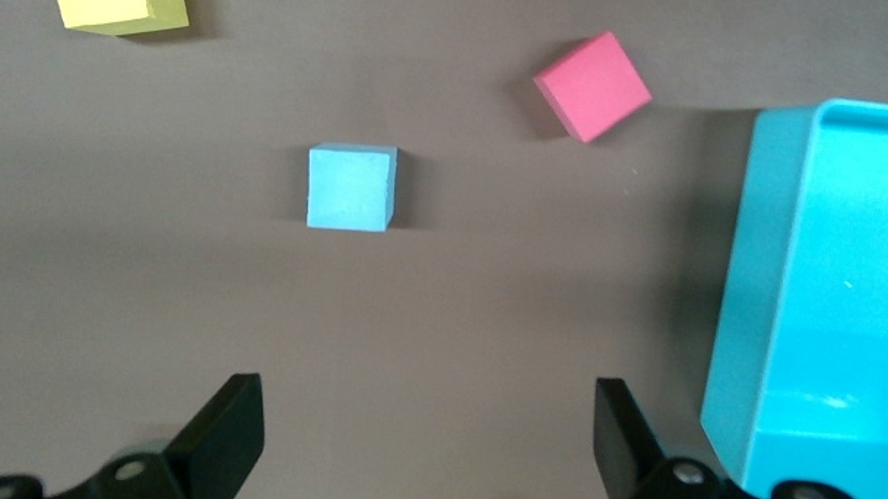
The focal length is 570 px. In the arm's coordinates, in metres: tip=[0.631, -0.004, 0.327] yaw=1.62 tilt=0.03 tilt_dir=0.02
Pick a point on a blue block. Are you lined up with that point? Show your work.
Blue block: pixel (352, 178)
Where the gripper would land: (455, 199)
Error right in the picture ≈ -0.076 m
Error up in the picture ≈ 0.027 m
Picture right, in the arm's axes = (cos(yaw), sin(yaw)) = (cos(1.62), sin(1.62)) = (-0.049, 0.999)
Picture up, in the arm's axes = (-sin(yaw), cos(yaw)) = (-0.999, -0.049)
Move = error right × picture right + error up × picture up = -0.076 × (-0.049, 0.999) + 0.027 × (-0.999, -0.049) = (-0.023, -0.077) m
Goal = tip + move = (0.631, -0.004) + (-0.023, -0.077) = (0.608, -0.081) m
Length of the move = √((-0.023)² + (-0.077)²) = 0.080 m
Lined up (within 0.02 m)? 0.080 ≥ 0.02, so no
